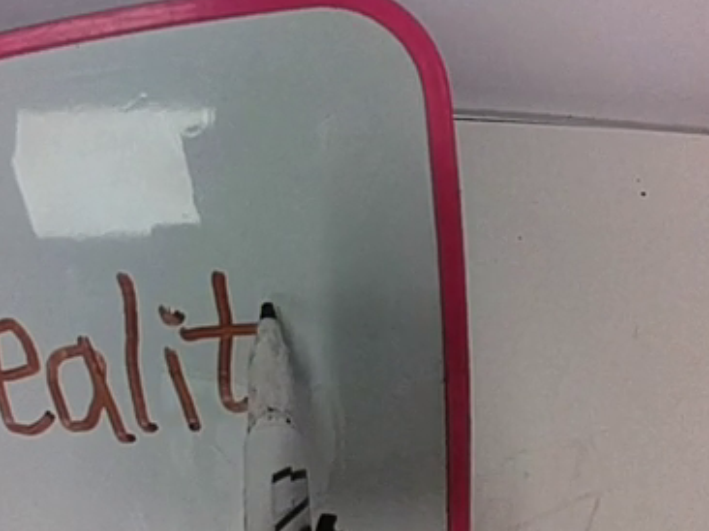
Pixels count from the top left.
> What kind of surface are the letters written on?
A whiteboard with a pinkish-red border
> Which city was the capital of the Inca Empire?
Cusco
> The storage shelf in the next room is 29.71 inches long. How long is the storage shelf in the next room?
29.71 inches
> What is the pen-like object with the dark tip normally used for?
It is used for writing or drawing.
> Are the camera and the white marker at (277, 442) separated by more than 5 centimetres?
yes
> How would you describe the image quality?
The photo is a little soft and grainy, but the letters are still easy to read.
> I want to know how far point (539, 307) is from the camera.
39.4 centimetres
